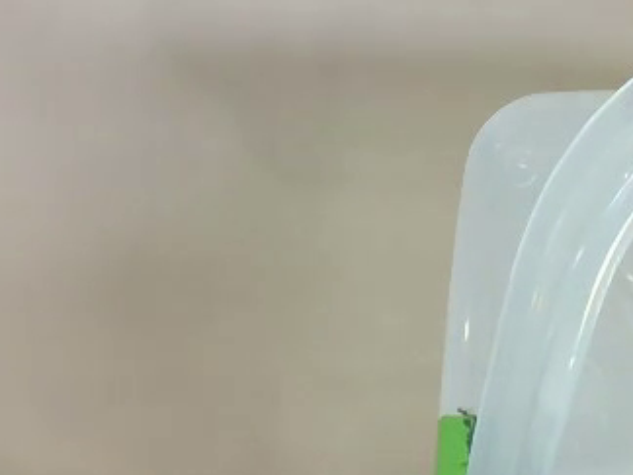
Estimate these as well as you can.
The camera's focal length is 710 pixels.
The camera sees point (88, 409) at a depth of 0.336 m.
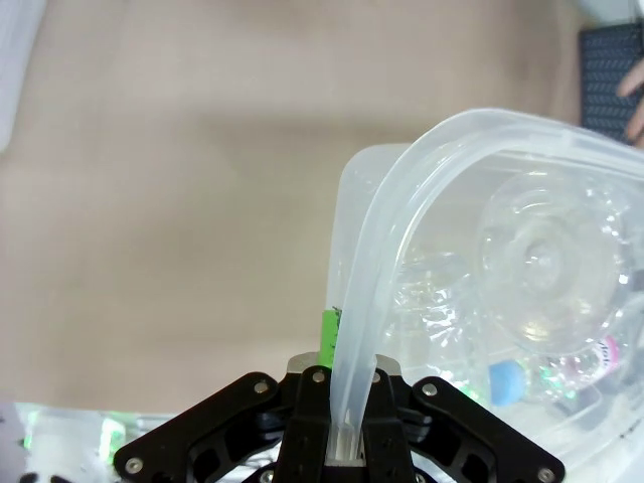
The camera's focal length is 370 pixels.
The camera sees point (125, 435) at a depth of 0.497 m.
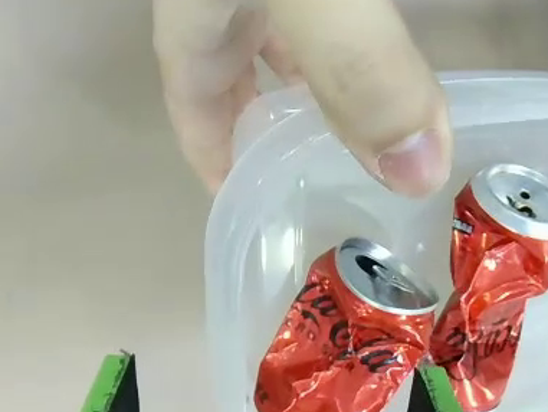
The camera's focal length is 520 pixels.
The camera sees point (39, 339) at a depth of 0.379 m.
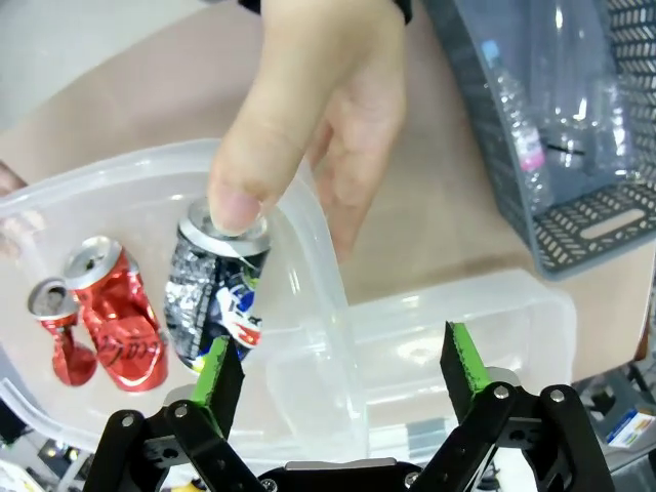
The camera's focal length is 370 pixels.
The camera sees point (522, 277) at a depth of 0.388 m.
